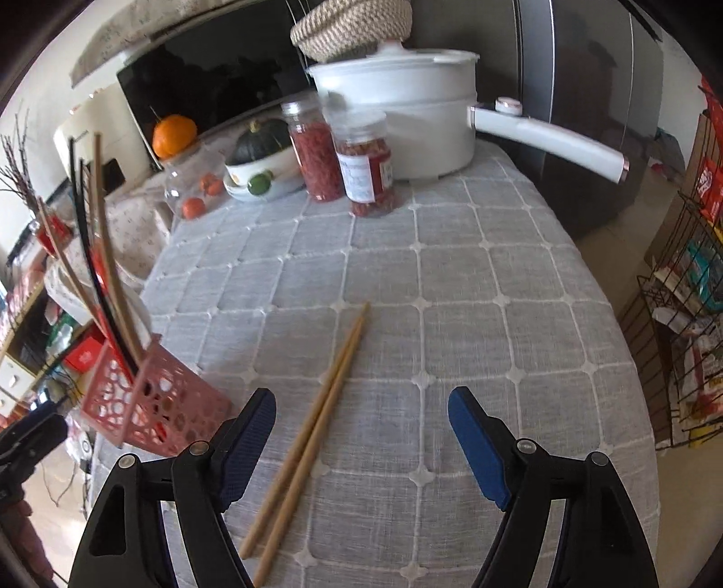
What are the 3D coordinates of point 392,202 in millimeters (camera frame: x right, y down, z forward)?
(34, -137, 311)

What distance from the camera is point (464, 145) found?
11.78 inches

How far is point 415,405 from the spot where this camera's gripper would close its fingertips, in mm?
74

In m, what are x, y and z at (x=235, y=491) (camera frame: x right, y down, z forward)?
(-0.039, 0.053, 0.066)

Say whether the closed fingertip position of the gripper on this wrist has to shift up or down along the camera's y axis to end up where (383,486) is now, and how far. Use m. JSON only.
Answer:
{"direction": "down", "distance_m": 0.074}

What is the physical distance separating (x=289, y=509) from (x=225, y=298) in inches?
8.76

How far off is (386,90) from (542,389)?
0.321 metres

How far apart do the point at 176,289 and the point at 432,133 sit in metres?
0.378

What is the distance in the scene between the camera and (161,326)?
27.7cm

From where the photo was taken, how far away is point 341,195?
345 millimetres

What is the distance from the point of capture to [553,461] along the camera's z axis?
0.061 m

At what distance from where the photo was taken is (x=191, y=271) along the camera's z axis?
32.1 centimetres

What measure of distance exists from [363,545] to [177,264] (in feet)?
1.338

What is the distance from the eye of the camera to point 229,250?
1.073ft

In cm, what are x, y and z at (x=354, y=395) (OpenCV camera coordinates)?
(-0.7, 5.7, 20.0)

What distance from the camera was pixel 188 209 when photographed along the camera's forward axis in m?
0.389

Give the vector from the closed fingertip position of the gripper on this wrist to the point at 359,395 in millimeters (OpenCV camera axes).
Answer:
(-4, 20, 71)

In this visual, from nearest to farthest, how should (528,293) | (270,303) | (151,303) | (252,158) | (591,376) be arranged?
(591,376) → (528,293) → (270,303) → (151,303) → (252,158)

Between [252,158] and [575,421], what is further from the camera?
[252,158]

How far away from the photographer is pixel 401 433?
7.04 inches

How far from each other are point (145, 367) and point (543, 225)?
1.264ft

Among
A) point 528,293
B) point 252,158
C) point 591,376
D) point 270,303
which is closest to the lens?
point 591,376

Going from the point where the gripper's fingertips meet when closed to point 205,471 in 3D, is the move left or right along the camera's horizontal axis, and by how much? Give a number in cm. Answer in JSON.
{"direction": "left", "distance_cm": 4.7}

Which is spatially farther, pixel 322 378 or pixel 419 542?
pixel 322 378

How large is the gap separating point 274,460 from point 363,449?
0.068 metres

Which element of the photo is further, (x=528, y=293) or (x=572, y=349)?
(x=528, y=293)

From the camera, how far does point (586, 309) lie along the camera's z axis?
0.197 m
